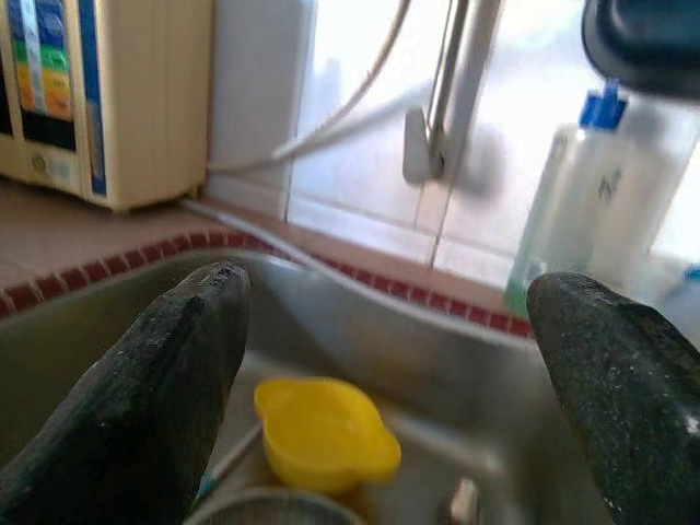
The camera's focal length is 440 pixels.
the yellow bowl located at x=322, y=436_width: 4 in
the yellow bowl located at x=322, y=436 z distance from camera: 16 in
